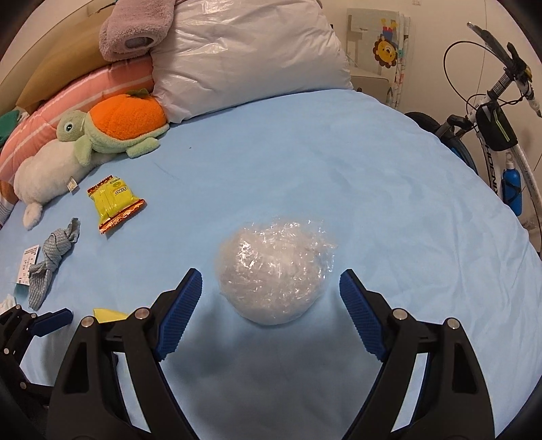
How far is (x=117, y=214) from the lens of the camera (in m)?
0.194

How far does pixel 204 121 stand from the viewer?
35.2 centimetres

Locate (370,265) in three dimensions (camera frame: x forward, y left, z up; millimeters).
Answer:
(157, -83, -40)

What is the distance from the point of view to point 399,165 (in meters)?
0.245

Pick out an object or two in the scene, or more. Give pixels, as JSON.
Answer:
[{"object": "crumpled clear plastic-wrap ball", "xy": [274, 267]}]

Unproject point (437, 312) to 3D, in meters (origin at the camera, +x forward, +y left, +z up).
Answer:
(0.120, -0.141, -0.080)

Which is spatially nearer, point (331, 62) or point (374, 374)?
point (374, 374)

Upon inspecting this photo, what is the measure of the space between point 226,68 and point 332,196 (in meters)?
0.313

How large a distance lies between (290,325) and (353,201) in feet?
0.450

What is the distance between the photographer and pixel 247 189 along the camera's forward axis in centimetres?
22.1

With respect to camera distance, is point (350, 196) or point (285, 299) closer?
point (285, 299)

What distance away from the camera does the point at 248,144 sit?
0.282 m

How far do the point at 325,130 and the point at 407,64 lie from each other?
1.014 m

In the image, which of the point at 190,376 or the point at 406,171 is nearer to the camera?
the point at 190,376

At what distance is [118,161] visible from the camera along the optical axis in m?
0.291

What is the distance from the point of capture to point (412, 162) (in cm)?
25.0

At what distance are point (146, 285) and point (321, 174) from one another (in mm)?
216

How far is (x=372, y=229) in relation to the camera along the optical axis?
180 mm
